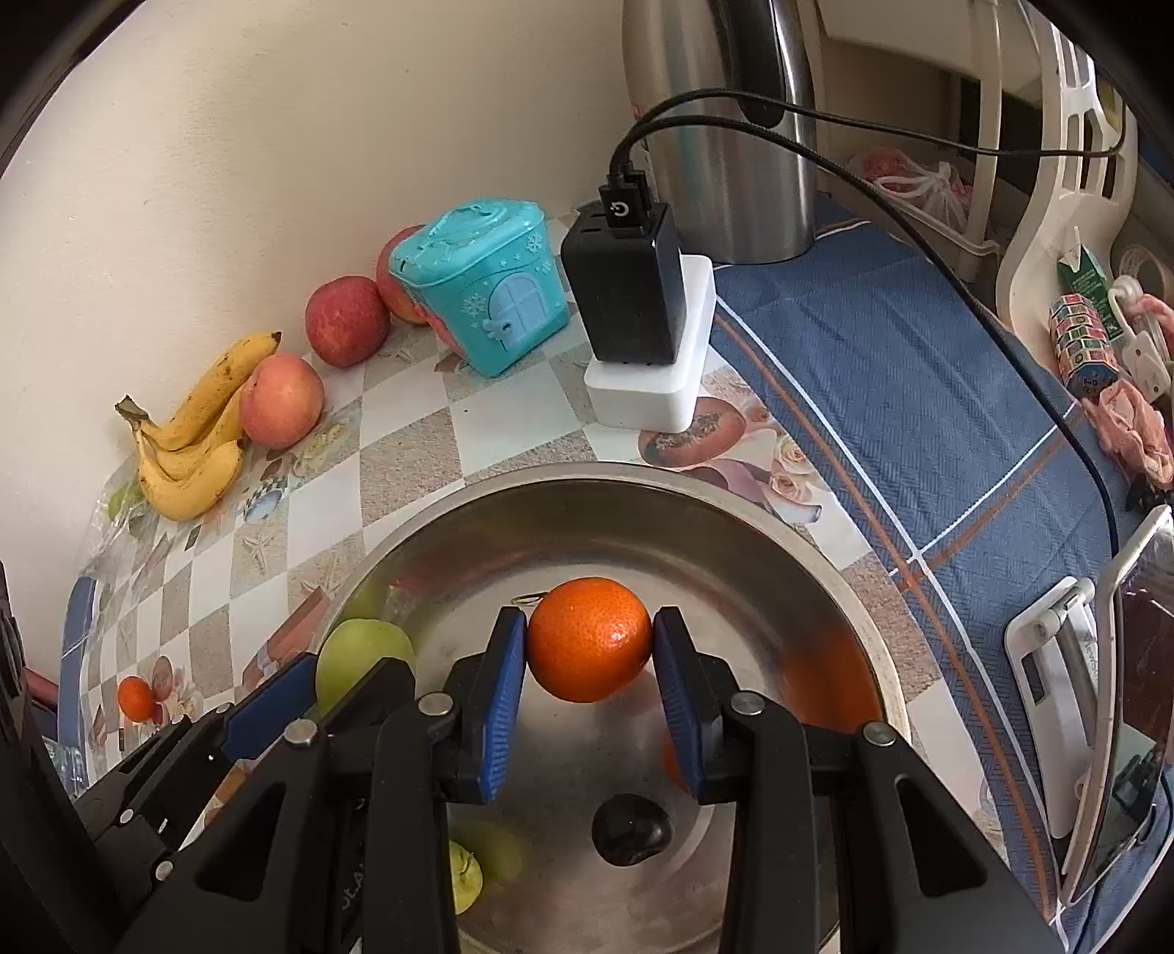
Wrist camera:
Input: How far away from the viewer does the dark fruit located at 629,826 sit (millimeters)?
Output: Around 115 mm.
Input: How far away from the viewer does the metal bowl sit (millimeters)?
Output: Around 147 mm.
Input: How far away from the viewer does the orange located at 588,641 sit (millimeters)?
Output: Around 107 mm.
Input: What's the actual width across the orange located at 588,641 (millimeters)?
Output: Around 34 mm.
